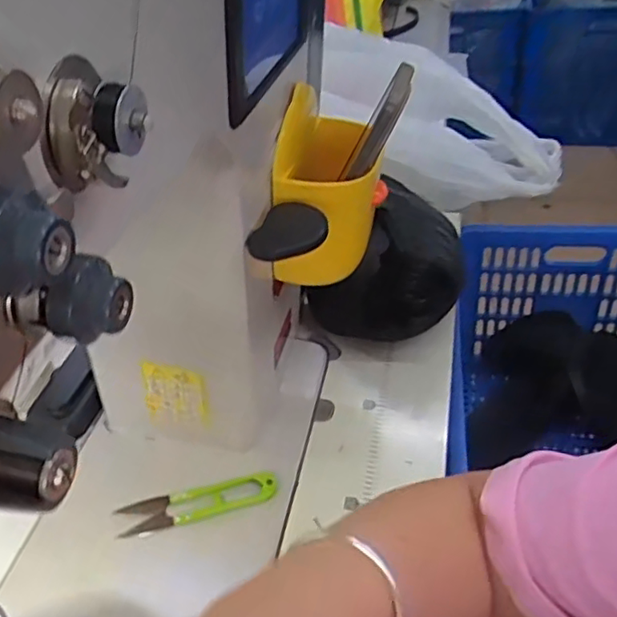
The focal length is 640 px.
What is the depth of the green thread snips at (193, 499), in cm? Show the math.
Edges: (114, 513), (274, 475)
True size ≈ 12.6 cm
Size in the image = sqrt((274 - 114)^2 + (513 - 475)^2) = 164 px
Distance from the camera = focal length * true size / size in the image = 640 * 12.6 / 164 = 49.2 cm
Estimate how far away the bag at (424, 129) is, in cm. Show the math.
Edges: (326, 24), (555, 188)
True size ≈ 33.5 cm
Size in the image = sqrt((555 - 326)^2 + (188 - 24)^2) = 282 px
Distance from the camera = focal length * true size / size in the image = 640 * 33.5 / 282 = 76.0 cm
